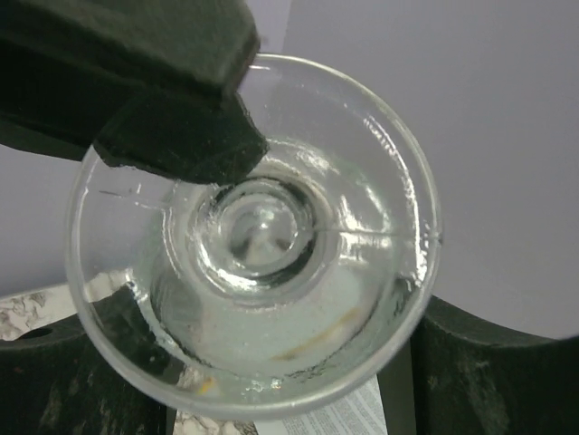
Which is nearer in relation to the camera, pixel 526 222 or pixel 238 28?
pixel 238 28

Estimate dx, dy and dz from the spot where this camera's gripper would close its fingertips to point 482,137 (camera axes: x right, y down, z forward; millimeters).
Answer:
(284, -140, 365)

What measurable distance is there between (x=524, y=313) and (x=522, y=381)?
0.571 meters

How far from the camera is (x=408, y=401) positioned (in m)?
0.091

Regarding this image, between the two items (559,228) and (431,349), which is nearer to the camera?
(431,349)

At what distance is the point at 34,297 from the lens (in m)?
0.579

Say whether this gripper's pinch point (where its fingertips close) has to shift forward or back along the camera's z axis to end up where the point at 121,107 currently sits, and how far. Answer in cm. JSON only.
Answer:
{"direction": "back", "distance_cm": 8.1}

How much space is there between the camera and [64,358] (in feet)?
0.208

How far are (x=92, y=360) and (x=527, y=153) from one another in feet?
1.822

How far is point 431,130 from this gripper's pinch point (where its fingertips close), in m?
0.505

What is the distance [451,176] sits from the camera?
55.7cm

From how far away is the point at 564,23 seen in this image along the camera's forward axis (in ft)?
1.397

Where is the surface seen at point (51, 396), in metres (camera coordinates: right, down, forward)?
(-0.042, 0.030, 0.060)

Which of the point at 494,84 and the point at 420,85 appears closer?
the point at 494,84

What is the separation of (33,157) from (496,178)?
27.30 inches

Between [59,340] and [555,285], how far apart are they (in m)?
0.585

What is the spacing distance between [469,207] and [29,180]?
68.7 cm

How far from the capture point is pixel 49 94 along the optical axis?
67mm

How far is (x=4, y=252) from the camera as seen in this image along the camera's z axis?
0.571 meters

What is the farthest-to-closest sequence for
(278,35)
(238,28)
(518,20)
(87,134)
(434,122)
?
(278,35) → (434,122) → (518,20) → (87,134) → (238,28)

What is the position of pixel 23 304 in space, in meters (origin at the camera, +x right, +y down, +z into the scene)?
(-0.432, 0.134, 0.561)

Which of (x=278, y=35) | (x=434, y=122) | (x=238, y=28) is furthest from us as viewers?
(x=278, y=35)

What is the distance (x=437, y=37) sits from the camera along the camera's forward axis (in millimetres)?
535

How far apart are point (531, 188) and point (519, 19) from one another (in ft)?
0.725

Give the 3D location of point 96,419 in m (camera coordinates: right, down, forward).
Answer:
(-0.042, 0.042, 0.074)

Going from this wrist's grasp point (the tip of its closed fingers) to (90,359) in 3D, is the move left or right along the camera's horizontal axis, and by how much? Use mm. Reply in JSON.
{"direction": "left", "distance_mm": 36}

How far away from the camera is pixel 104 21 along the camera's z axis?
0.134 feet
